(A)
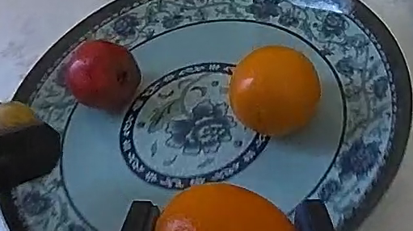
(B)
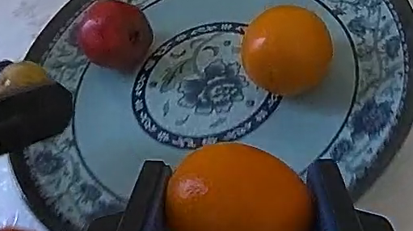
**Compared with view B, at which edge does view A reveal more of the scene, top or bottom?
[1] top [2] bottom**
[1]

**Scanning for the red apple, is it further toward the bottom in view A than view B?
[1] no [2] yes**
[2]

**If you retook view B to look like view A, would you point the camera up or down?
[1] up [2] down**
[1]

